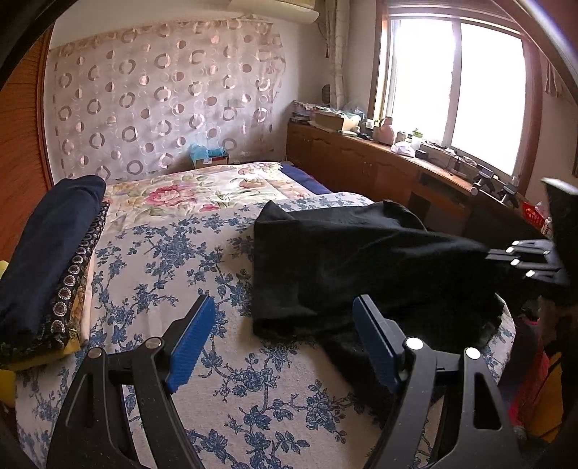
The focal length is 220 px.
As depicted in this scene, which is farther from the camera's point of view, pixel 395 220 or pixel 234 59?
pixel 234 59

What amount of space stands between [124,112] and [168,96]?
385 millimetres

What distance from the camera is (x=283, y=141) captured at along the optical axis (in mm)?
2127

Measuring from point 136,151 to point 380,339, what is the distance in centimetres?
203.8

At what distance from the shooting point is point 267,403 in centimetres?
14.2

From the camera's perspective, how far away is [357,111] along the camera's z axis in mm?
1658

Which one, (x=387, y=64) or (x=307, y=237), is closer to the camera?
(x=307, y=237)

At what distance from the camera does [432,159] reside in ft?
4.12

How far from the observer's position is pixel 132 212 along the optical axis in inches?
32.54

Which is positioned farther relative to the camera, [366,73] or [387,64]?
[366,73]

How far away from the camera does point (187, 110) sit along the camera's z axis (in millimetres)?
1509

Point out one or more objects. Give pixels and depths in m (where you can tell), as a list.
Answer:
- black garment [353,260]
- blue-flowered bed cover [151,260]: 0.261 m
- wooden sideboard [379,170]: 1.376 m
- circle-patterned curtain [162,101]: 1.349 m

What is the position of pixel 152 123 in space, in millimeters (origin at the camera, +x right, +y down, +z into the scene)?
(-1066, -980, 1415)

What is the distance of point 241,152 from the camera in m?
1.98

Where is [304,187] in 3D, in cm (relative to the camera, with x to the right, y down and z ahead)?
(11.5, -29.8, 116.5)

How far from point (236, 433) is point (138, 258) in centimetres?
24.8

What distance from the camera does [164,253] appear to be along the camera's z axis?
0.904ft

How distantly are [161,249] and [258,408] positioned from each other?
241 millimetres
